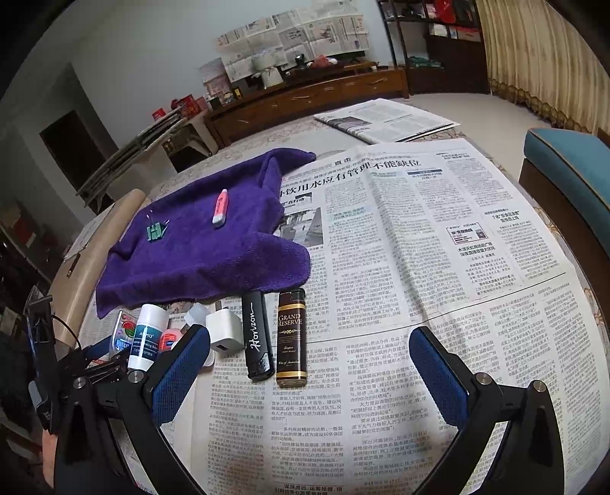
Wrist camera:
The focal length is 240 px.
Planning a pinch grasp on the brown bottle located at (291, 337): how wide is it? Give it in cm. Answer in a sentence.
Width-wise, the brown bottle located at (291, 337) comes in at 2.3 cm.
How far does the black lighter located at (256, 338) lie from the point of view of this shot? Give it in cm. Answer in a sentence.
From where the picture was taken, the black lighter located at (256, 338) is about 17.4 cm away.
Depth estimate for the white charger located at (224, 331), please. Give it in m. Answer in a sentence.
The white charger located at (224, 331) sits 0.169 m from the camera.
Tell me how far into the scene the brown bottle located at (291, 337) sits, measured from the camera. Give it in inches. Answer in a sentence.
Seen from the camera, the brown bottle located at (291, 337) lies at a depth of 6.6 in.
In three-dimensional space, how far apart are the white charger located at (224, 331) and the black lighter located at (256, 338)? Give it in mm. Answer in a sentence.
From the white charger located at (224, 331) to the black lighter located at (256, 338) it is 26 mm.
